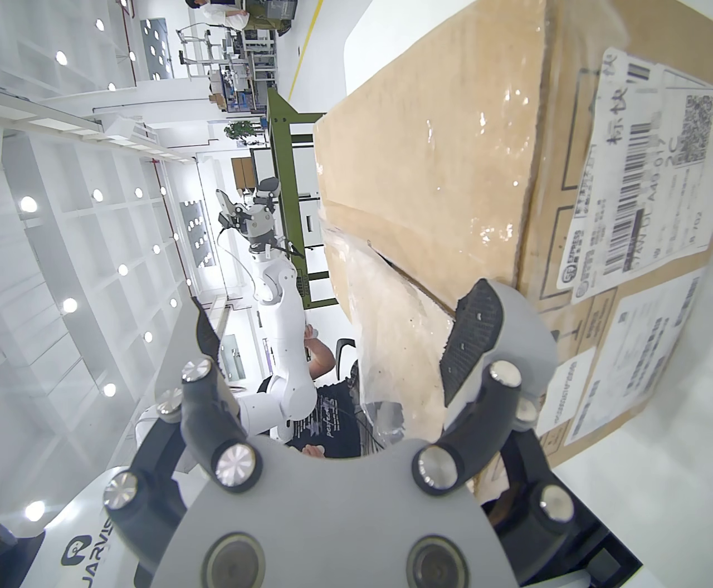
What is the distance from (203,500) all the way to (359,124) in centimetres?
20.7

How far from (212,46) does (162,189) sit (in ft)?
12.102

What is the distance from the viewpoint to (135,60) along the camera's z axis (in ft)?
16.801

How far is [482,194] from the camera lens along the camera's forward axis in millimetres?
93

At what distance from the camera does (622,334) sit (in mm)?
110

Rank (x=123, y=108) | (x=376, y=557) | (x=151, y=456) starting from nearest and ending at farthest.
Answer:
(x=376, y=557) < (x=151, y=456) < (x=123, y=108)

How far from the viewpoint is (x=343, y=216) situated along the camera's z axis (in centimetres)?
26.2

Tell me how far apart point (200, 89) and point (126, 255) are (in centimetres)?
364.0

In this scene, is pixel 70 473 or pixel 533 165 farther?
pixel 70 473

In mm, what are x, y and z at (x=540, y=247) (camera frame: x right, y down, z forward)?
(63, -11, 82)

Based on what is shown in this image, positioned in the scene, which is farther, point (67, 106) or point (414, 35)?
point (67, 106)

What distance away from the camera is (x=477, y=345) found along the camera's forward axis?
0.079 meters

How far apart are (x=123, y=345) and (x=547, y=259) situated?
20.622 ft

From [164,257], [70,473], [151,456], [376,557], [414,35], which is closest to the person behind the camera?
[376,557]

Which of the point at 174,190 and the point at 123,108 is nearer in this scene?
the point at 123,108

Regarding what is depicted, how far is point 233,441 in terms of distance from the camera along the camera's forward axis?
6.1 cm

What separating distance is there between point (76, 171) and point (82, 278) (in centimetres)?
194.7

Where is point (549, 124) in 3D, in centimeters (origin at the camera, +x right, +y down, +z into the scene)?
(5.7, -4.4, 6.8)

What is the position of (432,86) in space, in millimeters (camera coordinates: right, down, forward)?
(36, -80, 104)

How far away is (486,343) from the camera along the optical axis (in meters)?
0.077

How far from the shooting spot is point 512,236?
8.5 centimetres

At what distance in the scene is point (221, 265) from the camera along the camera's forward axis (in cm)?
672.7

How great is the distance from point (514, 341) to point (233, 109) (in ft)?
21.864
